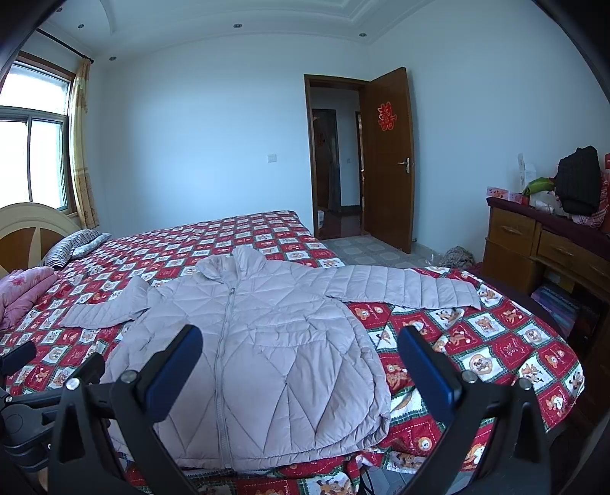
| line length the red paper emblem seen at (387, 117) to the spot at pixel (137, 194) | 2.88m. |
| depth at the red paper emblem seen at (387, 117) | 2.12m. |
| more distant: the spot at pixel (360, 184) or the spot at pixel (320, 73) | The spot at pixel (360, 184). |
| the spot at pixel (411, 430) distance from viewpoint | 0.21m. |
